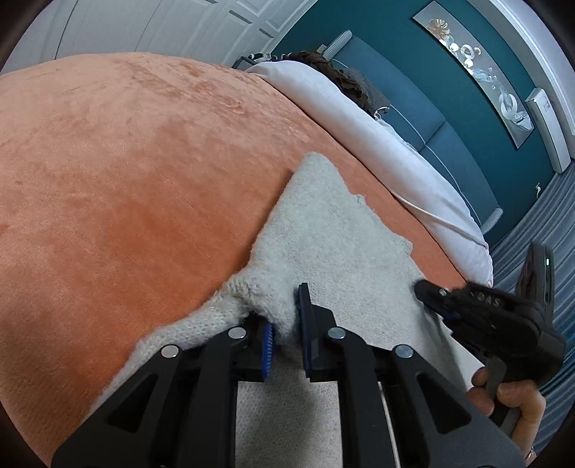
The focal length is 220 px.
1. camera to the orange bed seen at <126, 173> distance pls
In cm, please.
About 10.0 cm.
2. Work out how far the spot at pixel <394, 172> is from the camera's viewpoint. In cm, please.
About 63.6 cm.
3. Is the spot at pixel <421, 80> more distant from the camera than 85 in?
No.
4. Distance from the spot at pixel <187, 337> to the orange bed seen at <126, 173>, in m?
About 0.097 m.
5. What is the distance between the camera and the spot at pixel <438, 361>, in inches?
About 6.8 in.
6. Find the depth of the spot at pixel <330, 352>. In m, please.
About 0.071 m.
